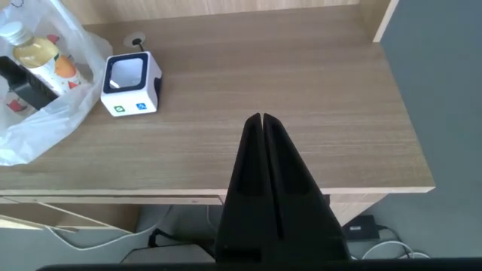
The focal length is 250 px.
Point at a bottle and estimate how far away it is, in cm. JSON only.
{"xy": [38, 53], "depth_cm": 42.7}
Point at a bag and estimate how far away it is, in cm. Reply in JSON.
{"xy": [31, 132], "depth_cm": 43.4}
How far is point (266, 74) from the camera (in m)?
0.55
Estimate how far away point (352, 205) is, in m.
0.56
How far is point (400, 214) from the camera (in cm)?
105.8
